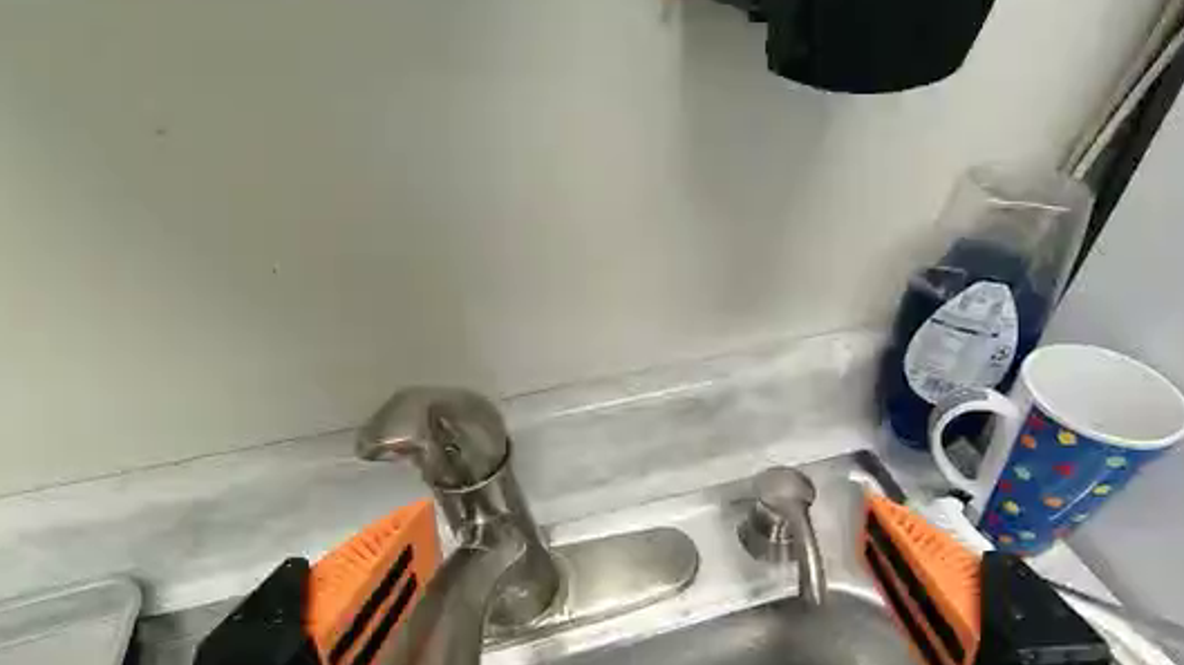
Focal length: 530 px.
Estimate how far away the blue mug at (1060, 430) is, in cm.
32.2
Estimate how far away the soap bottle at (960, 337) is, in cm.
37.0
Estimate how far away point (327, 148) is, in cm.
26.0
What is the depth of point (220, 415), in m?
0.342
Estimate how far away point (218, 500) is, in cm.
35.7
